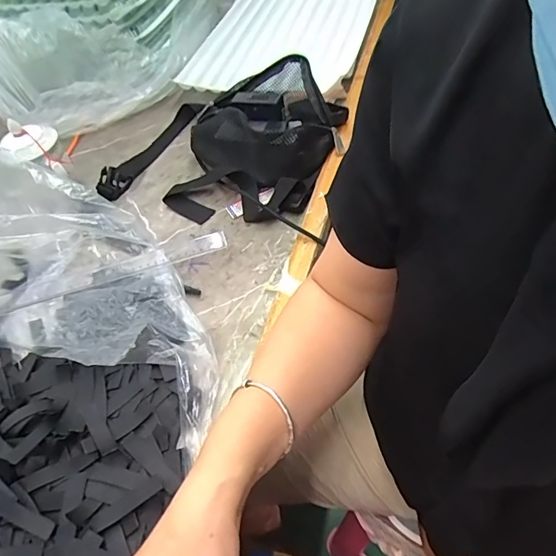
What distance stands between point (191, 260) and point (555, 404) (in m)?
0.442

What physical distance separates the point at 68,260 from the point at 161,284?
0.499 feet

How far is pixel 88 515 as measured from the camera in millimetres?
374

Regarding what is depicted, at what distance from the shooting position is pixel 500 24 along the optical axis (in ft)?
0.659

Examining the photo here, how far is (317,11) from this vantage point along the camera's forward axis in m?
0.940

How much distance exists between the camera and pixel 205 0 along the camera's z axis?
1.036 meters

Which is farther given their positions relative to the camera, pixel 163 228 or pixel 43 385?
pixel 163 228

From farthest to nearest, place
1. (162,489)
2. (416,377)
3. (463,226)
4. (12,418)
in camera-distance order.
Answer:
(12,418), (162,489), (416,377), (463,226)

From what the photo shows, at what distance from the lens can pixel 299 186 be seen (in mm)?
590

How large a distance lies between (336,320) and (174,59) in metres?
0.728

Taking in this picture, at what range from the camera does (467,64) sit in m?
0.212

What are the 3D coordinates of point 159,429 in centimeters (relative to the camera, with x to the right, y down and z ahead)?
(-11.5, 14.7, 42.6)

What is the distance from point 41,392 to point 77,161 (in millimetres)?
461

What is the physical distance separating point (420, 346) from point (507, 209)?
125mm

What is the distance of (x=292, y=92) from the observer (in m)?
0.753

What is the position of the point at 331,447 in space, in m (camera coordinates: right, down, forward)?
(0.062, 0.195, 0.502)

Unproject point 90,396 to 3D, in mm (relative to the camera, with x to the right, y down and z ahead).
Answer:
(-190, 120, 443)

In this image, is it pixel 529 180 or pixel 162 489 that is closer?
pixel 529 180

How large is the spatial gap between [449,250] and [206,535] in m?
0.221

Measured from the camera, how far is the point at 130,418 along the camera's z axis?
43.5 cm

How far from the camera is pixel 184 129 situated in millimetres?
770

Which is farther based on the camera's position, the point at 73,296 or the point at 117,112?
the point at 117,112

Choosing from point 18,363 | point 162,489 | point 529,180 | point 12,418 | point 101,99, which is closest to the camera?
point 529,180
